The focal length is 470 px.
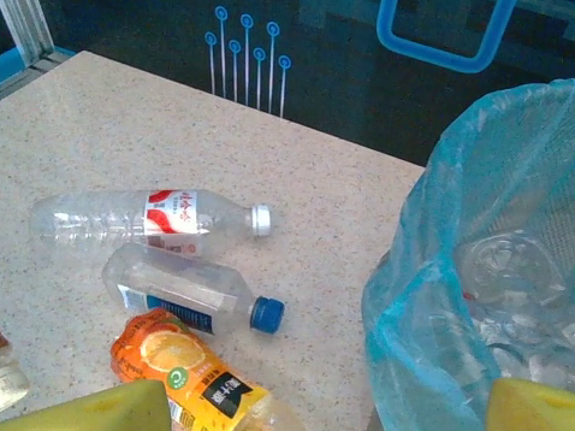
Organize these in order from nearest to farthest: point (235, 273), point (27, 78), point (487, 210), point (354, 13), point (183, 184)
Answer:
point (487, 210), point (235, 273), point (354, 13), point (183, 184), point (27, 78)

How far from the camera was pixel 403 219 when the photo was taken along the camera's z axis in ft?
0.604

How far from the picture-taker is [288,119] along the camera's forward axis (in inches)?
26.39

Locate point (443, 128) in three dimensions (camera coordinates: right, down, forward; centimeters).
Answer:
(19.1, -10.7, 56.7)

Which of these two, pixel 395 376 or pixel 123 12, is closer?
pixel 395 376

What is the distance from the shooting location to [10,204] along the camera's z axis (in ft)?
1.778

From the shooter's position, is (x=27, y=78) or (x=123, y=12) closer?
(x=123, y=12)

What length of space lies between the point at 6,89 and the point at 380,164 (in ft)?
1.792

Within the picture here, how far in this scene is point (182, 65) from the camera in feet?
2.281

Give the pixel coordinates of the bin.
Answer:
[535,297]

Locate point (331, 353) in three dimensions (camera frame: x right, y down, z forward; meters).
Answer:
(0.041, 0.128, 0.434)

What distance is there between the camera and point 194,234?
0.461 meters

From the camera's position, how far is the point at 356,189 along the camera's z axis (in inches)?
22.89

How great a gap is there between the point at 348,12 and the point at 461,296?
0.462 meters

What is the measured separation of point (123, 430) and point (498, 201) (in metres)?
0.248

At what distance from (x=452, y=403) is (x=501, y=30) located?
0.453 meters

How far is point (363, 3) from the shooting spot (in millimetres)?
516

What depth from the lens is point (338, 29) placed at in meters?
0.550
